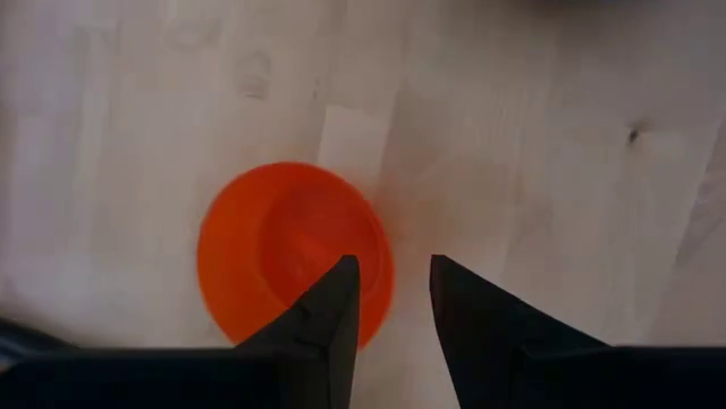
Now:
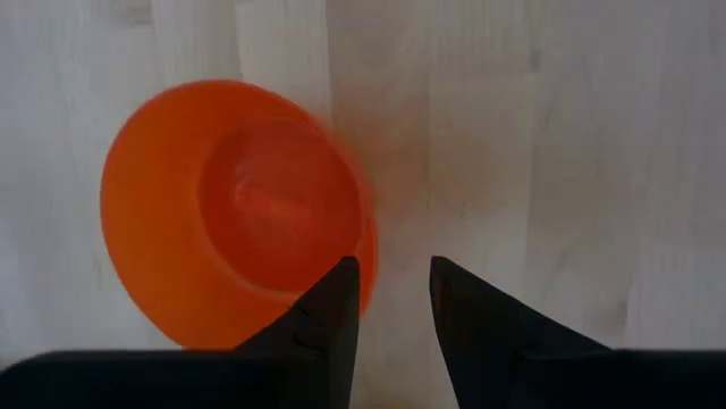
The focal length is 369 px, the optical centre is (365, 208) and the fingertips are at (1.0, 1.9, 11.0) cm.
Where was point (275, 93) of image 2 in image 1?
[334, 174]
